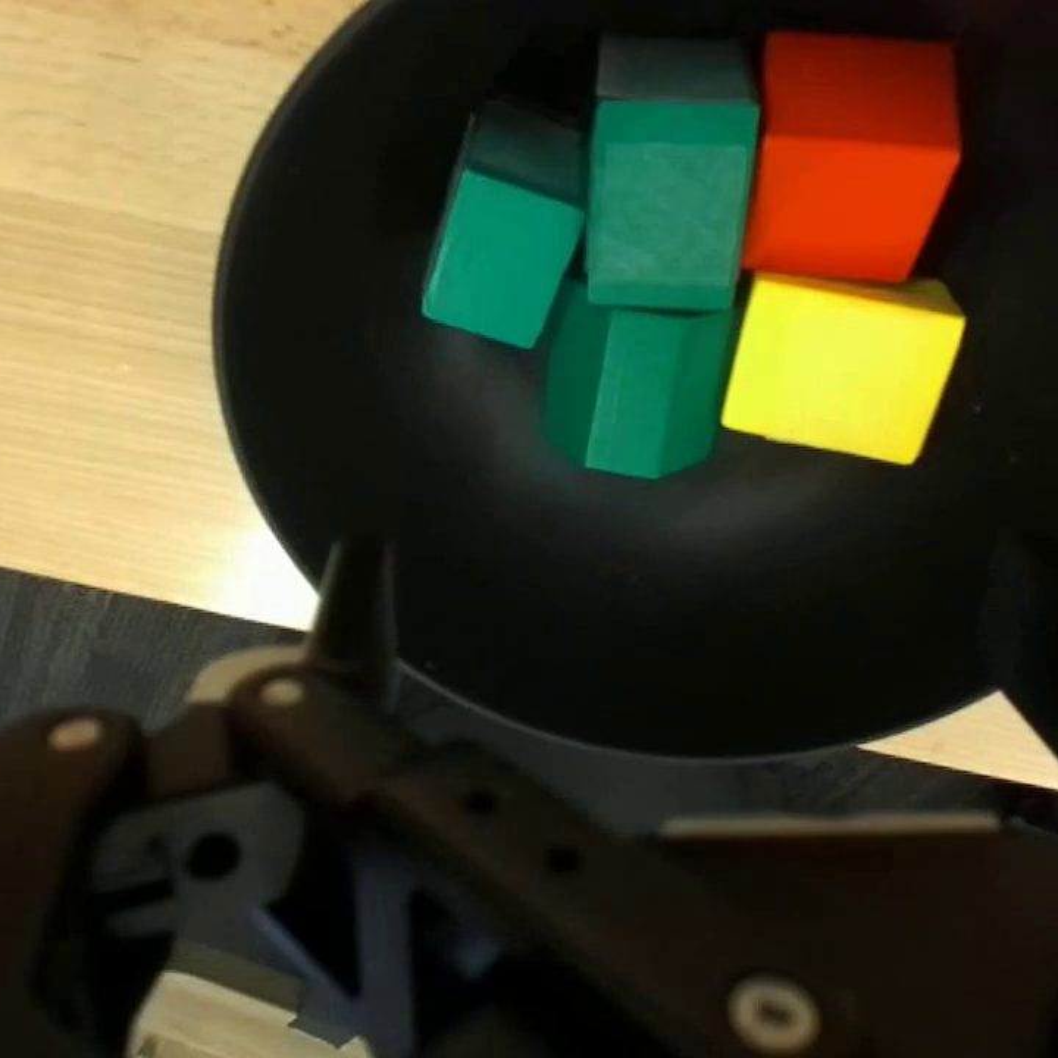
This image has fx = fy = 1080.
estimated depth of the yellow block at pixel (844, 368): 0.208 m
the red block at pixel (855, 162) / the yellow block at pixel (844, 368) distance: 0.039 m
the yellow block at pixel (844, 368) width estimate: 0.040 m
